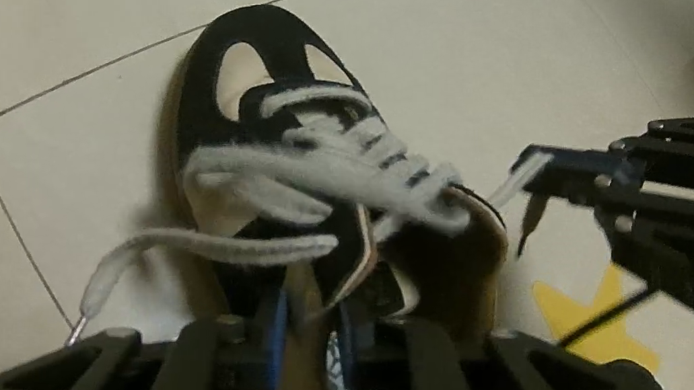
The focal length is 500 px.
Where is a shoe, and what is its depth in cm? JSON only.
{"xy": [300, 191], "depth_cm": 17.1}
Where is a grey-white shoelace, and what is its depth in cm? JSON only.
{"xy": [353, 163], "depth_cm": 17.7}
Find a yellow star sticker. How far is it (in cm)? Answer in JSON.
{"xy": [610, 343], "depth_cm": 30.9}
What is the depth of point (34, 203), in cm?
20.5
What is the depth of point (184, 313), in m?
0.213
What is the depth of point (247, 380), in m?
0.090
